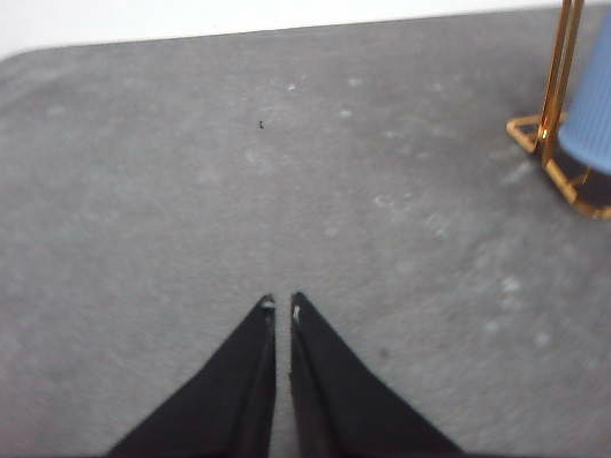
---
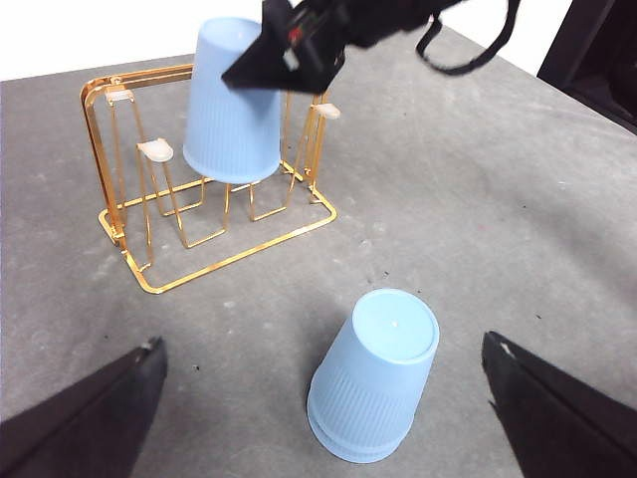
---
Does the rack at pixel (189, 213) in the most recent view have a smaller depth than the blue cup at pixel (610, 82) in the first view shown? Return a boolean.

false

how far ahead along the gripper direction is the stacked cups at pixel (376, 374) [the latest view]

around 5.0 inches

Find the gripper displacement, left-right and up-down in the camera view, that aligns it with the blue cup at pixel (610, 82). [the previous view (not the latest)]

right: 6.9 inches, then up: 0.9 inches

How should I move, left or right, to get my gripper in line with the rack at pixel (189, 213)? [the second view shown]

left

